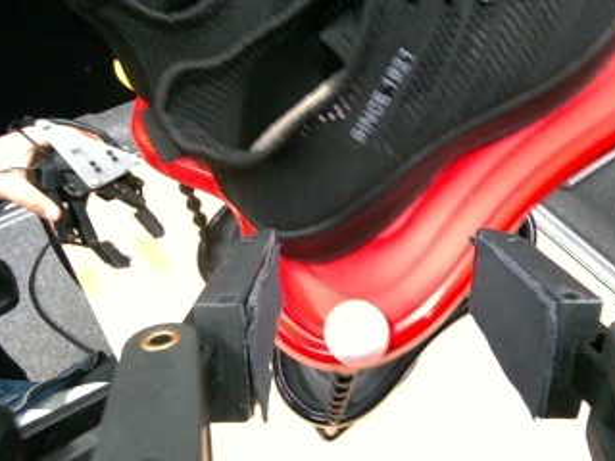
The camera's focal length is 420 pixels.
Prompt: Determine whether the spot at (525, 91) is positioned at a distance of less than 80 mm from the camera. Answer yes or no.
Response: no

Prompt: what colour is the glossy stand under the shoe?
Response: bright red

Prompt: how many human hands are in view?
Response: there's one hand, over on the left.

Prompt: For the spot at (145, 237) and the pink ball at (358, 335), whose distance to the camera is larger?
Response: The spot at (145, 237), by depth.

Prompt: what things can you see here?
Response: there's footwear on a shiny stand, a small round ball, a pale table, gripper jaws up close and a hand by another gripper.

